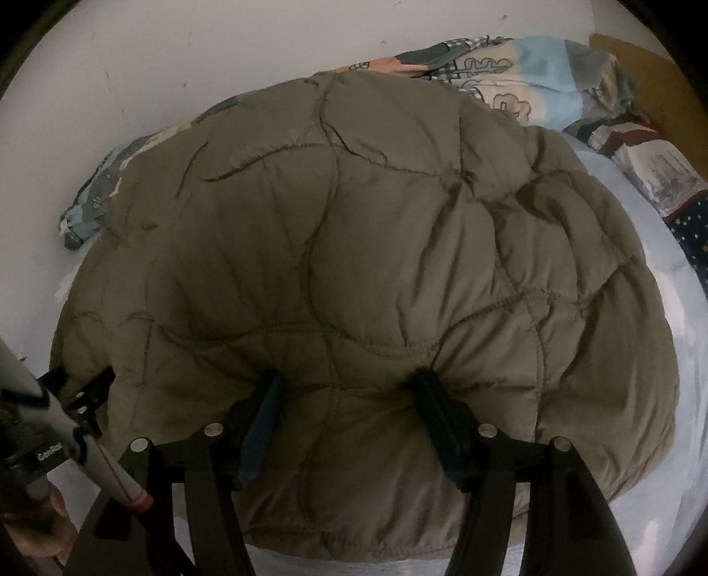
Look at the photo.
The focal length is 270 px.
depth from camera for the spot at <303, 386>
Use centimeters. From where the picture was taken, the spot at <303, 386> is about 11.4 cm away.
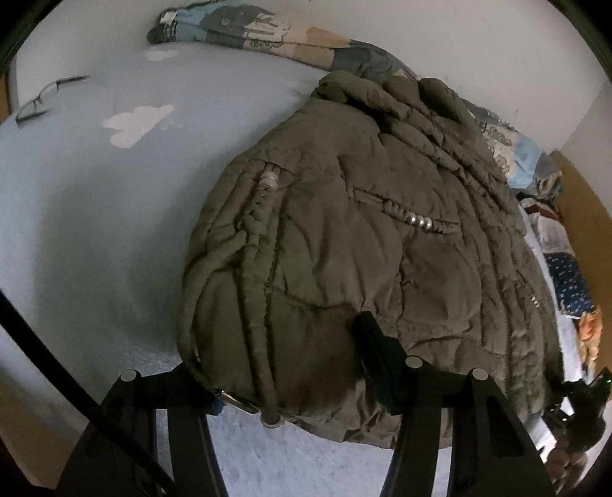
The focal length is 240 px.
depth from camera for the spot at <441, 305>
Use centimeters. From where the picture was taken, the spot at <441, 305> is about 12.7 cm away.
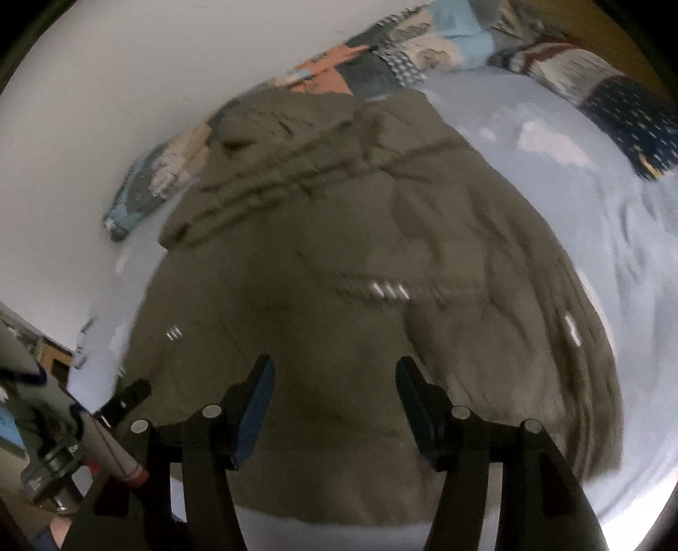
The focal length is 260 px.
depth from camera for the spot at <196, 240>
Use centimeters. From where the picture was taken, the spot at <196, 240> is about 36.5 cm away.
